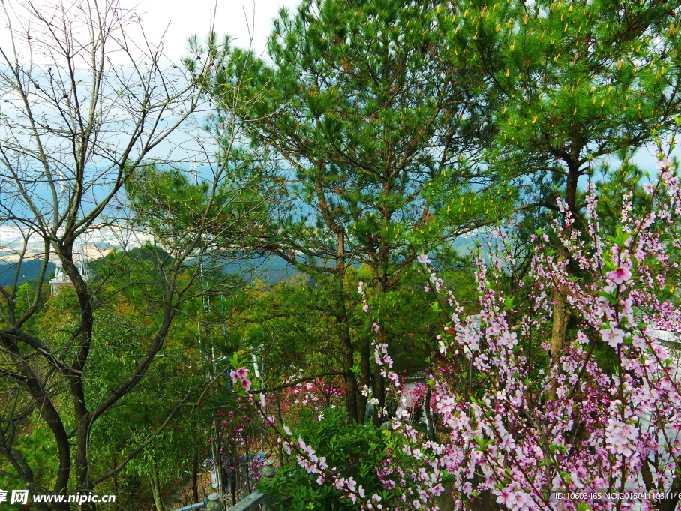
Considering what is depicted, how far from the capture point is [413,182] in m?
6.44

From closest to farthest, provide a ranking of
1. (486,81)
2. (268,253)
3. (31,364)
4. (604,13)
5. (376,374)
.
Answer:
(31,364) → (604,13) → (486,81) → (268,253) → (376,374)

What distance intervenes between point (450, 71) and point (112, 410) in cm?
646

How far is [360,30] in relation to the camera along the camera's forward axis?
596 cm

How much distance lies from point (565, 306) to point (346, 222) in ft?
9.20

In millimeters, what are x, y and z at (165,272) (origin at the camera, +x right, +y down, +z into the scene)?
(-1403, 138, 3434)

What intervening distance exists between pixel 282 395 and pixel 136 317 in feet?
14.2

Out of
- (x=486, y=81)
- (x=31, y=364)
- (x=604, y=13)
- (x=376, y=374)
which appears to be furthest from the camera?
(x=376, y=374)

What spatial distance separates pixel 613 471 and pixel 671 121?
3.24 meters

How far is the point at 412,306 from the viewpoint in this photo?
5.53 meters

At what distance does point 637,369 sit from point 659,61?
3300 mm

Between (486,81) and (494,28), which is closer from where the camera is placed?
(494,28)

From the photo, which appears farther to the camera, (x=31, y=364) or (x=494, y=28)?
(x=494, y=28)

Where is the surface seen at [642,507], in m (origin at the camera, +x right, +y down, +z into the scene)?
(1.64, 1.37, 2.32)

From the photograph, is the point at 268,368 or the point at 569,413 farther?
the point at 268,368

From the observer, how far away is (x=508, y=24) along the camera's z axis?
4126mm

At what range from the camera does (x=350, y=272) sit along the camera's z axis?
8.98 metres

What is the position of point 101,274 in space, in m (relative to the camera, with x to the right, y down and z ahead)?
(-2.40, 0.19, 4.31)

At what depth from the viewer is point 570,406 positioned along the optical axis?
2.24 meters

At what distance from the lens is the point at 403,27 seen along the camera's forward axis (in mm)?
5799

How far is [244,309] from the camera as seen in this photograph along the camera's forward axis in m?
6.04

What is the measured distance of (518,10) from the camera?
4602 mm

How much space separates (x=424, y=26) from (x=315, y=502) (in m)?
5.72
